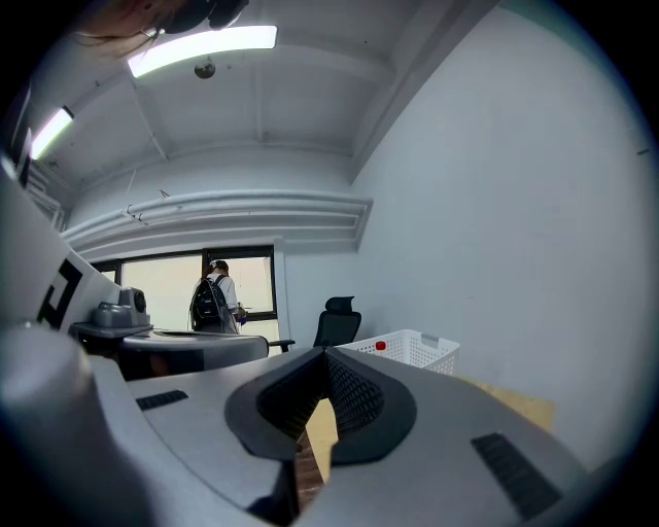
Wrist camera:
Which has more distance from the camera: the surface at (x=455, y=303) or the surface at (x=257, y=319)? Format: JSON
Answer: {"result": "surface at (x=257, y=319)"}
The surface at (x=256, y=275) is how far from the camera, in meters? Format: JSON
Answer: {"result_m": 1.87}
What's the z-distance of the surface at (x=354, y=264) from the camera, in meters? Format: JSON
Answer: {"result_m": 1.93}
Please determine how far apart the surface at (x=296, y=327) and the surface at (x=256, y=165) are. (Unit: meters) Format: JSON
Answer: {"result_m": 2.07}
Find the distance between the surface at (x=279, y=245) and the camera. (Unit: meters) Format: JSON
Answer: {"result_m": 1.71}
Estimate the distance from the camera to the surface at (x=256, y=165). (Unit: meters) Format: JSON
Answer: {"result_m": 1.68}
